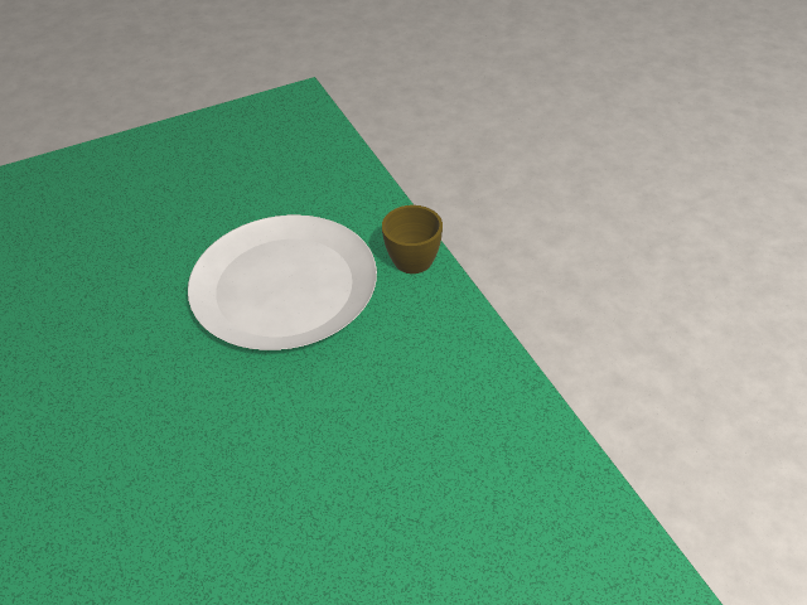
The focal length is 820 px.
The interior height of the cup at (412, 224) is 6.0 centimetres.
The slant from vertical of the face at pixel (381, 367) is 90°.
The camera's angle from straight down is 43°.
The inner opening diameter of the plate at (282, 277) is 24.7 centimetres.
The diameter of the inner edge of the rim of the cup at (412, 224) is 7.1 centimetres.
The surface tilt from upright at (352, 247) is 66°.
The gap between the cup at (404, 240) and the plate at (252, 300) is 2.0 centimetres.
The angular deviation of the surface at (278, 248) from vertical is 90°.
